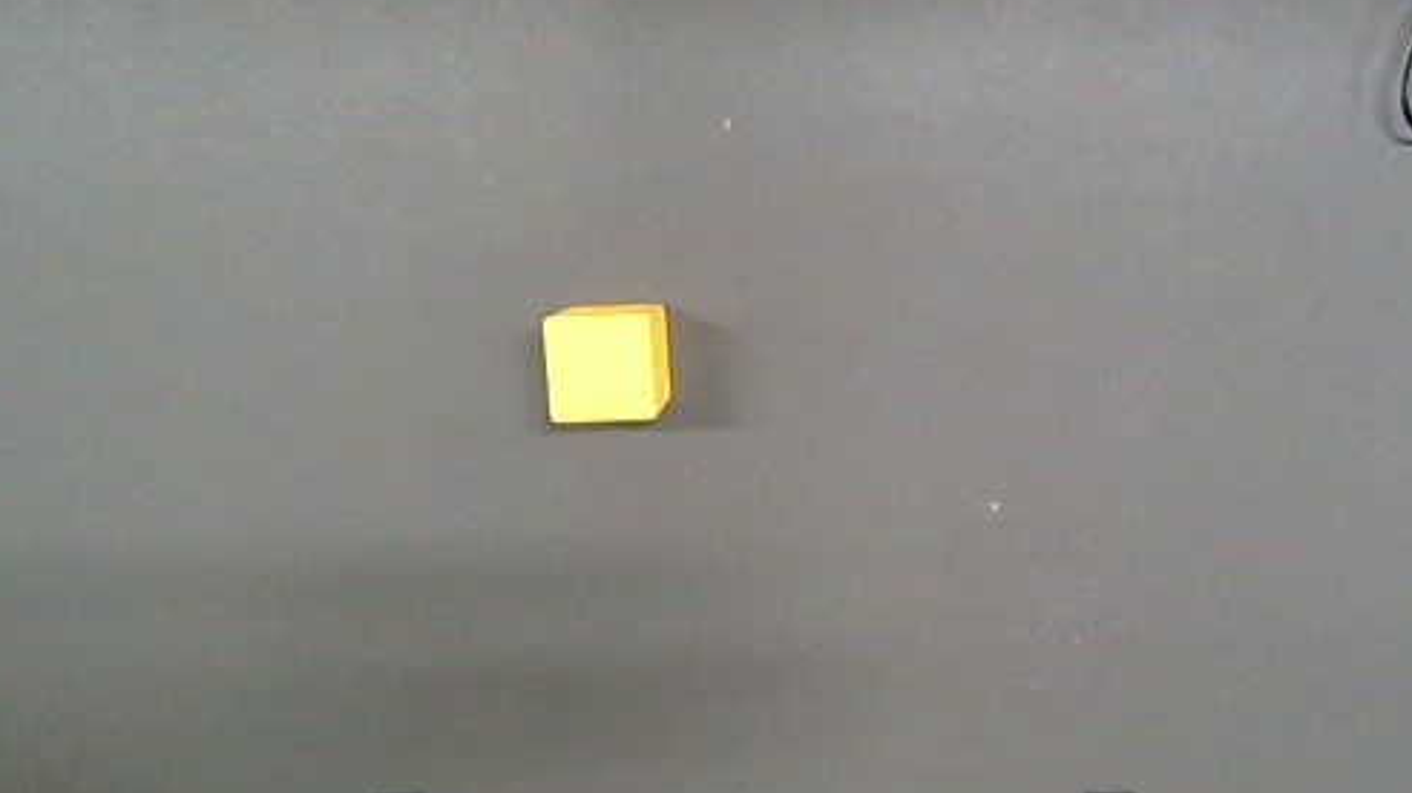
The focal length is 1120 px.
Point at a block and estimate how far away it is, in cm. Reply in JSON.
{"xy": [605, 351], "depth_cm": 51.7}
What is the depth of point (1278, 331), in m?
0.561
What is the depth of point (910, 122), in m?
0.544
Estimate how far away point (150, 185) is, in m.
0.553
